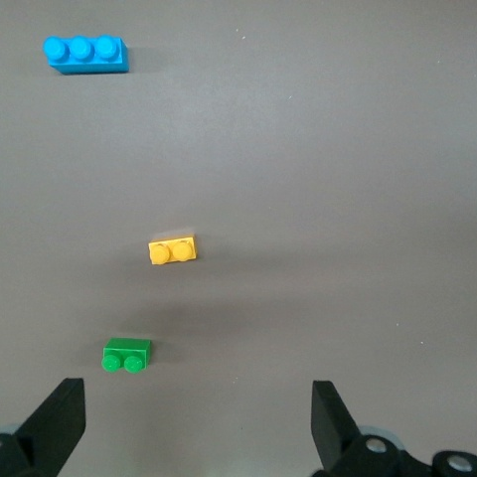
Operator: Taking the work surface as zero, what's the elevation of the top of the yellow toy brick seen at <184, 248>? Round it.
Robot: 2 in.
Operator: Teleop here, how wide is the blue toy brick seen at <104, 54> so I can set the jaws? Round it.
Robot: 2 in.
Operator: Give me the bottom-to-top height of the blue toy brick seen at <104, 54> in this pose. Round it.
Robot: 2 in.
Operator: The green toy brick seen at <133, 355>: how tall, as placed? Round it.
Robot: 2 in.
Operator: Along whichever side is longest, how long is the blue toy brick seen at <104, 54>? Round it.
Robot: 4 in.
